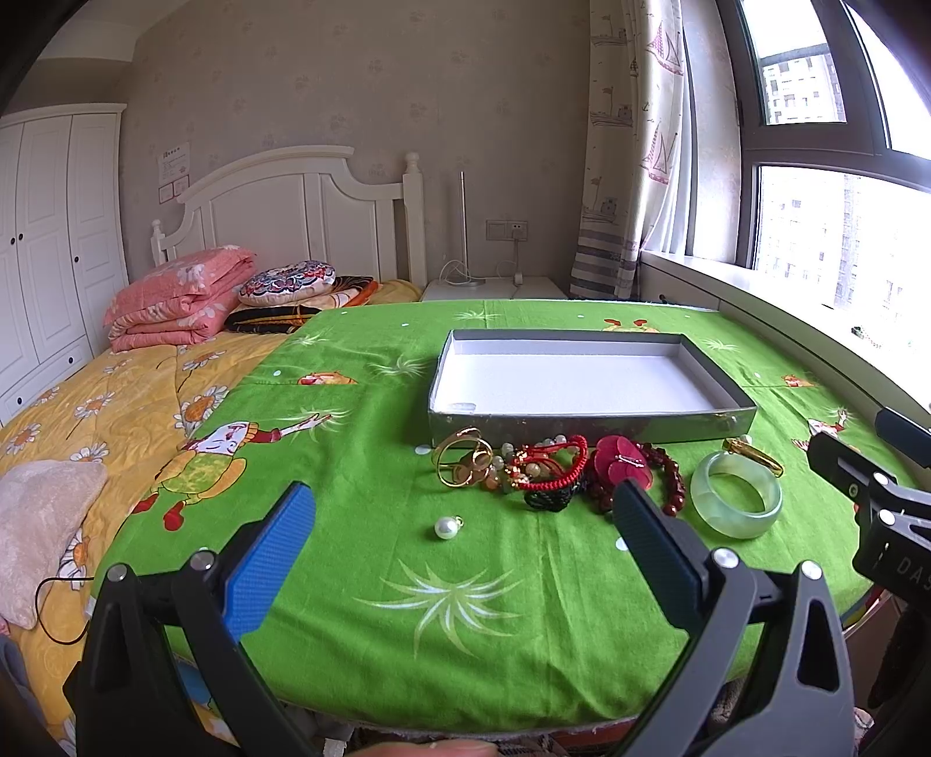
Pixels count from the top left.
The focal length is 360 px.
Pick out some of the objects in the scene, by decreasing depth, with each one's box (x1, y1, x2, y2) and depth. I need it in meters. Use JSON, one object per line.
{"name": "white bedside table", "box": [421, 277, 568, 301], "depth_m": 1.334}
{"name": "patterned pillow", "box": [239, 260, 336, 306], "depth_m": 1.105}
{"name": "pink folded quilt", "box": [111, 289, 239, 352], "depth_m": 1.068}
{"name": "pink folded quilt", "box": [104, 245, 255, 332], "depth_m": 1.010}
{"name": "gray rectangular box", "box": [428, 330, 756, 447], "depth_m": 0.352}
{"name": "red cord bracelet", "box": [504, 435, 588, 491], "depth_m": 0.249}
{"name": "gold bangle", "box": [432, 427, 493, 488], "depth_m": 0.245}
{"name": "gold bangle", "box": [723, 438, 784, 477], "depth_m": 0.222}
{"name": "white pearl pendant", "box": [434, 516, 464, 540], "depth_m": 0.199}
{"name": "pale green jade bangle", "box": [690, 451, 783, 539], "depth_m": 0.175}

